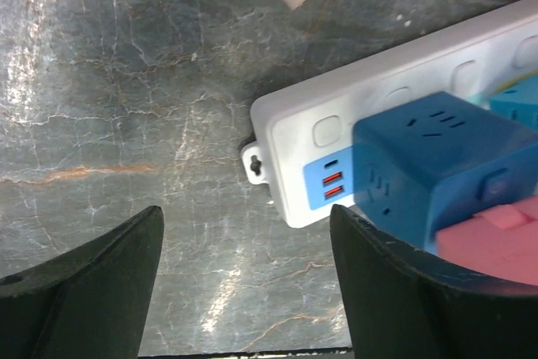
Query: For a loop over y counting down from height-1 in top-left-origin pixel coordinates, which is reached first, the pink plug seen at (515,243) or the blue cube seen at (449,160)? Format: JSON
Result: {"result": "the pink plug"}
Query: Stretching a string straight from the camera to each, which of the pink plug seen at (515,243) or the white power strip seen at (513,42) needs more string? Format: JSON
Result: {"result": "the white power strip"}
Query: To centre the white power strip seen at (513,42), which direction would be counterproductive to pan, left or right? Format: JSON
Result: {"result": "left"}
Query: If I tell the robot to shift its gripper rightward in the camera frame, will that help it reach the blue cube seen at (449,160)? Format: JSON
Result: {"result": "yes"}
